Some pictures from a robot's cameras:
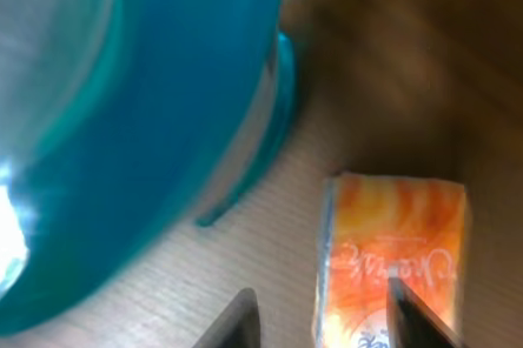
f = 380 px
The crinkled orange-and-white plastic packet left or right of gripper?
right
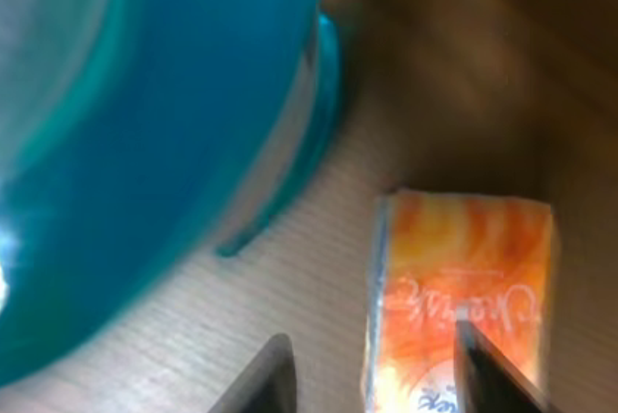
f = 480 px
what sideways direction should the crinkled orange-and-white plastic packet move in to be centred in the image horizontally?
left
